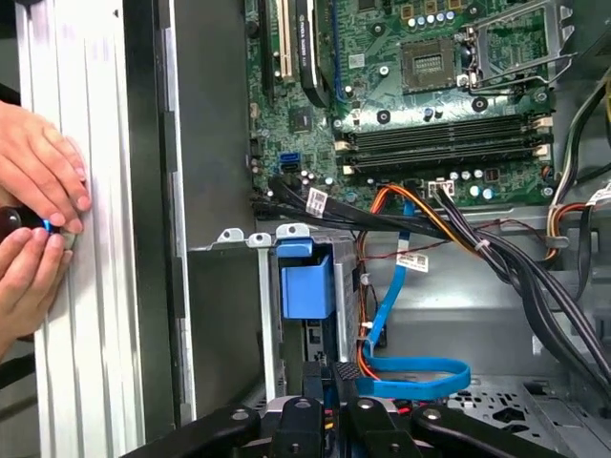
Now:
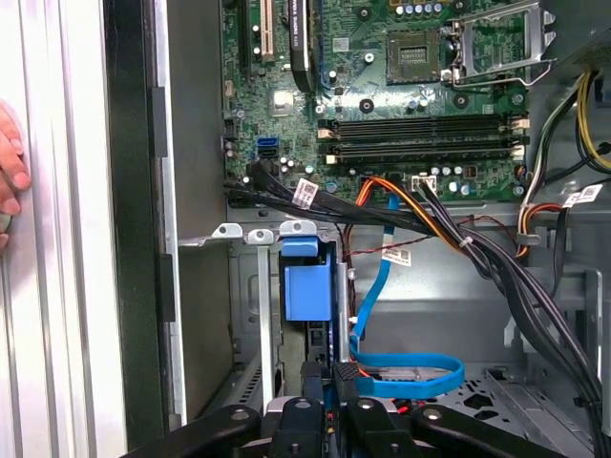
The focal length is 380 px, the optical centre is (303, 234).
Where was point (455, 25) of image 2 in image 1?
[469, 30]
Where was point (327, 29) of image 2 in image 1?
[343, 47]
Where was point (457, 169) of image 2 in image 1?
[477, 173]
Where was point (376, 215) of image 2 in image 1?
[389, 221]
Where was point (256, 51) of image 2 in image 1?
[276, 74]
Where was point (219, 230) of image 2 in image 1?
[223, 235]
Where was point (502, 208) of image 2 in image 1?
[532, 211]
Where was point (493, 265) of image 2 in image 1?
[512, 269]
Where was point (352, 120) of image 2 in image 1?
[370, 131]
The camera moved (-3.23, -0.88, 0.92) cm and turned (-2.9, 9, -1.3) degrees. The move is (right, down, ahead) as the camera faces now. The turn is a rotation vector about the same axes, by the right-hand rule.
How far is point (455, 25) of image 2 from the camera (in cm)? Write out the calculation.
Same point in image 1: (469, 30)
Lens distortion: small
Without the rotation = (469, 30) rotated by (2.9, -9, 1.3) degrees = (410, 20)
Disparity in x = 410 - 455 = -45 px
Pixels from centre = 410 - 303 = 107 px
Depth = (focal length × move right - pixels from centre × move ahead) / disparity = (380 × (-3.23) - 107 × 0.92) / (-45) = (-1227.4 - 98.44) / (-45) = -1325.84 / (-45) = 29.5 cm
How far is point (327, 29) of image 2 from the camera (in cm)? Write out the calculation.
Same point in image 1: (343, 47)
Lens distortion: small
Without the rotation = (343, 47) rotated by (2.9, -9, 1.3) degrees = (288, 24)
Disparity in x = 288 - 327 = -39 px
Pixels from centre = 288 - 303 = -15 px
Depth = (focal length × move right - pixels from centre × move ahead) / disparity = (380 × (-3.23) - (-15) × 0.92) / (-39) = (-1227.4 - (-13.8)) / (-39) = -1213.6 / (-39) = 31.1 cm
